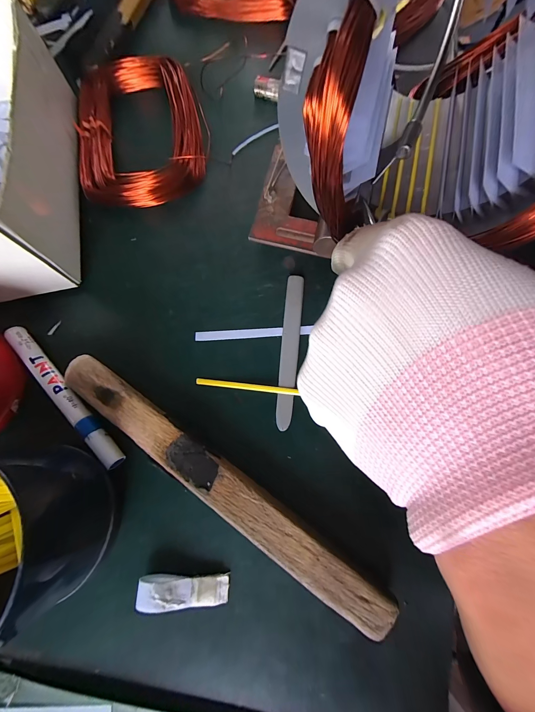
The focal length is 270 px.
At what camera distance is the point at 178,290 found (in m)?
0.243

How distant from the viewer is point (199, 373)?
224mm

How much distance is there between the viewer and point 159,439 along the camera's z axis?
0.632 ft

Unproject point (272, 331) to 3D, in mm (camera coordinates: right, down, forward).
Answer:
(4, -21, 233)

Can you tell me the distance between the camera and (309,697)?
0.576 ft

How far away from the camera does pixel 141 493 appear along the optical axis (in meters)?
0.207

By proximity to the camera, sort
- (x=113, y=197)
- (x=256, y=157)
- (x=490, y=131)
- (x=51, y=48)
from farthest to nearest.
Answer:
(x=51, y=48) → (x=256, y=157) → (x=113, y=197) → (x=490, y=131)

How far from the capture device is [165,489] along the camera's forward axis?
0.211 meters

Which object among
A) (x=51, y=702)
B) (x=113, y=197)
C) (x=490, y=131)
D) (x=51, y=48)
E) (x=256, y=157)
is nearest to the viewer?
(x=490, y=131)

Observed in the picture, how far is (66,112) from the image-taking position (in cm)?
26.3

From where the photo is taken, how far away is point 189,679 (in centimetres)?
17.6

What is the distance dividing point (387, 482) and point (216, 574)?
0.531 ft

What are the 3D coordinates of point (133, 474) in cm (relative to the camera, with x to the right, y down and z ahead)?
(-10.4, 9.2, 21.1)

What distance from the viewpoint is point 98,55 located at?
294 millimetres

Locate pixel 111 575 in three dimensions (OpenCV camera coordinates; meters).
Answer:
(-0.110, 0.155, 0.191)

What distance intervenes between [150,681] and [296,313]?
27.3cm

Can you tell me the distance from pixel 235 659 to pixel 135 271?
12.04 inches

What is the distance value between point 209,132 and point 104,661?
1.513ft

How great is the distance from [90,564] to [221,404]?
0.438ft

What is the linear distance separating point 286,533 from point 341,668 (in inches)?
3.58

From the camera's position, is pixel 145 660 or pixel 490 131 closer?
pixel 490 131

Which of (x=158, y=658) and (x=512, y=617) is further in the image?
(x=158, y=658)

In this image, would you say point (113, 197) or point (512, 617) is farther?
point (113, 197)
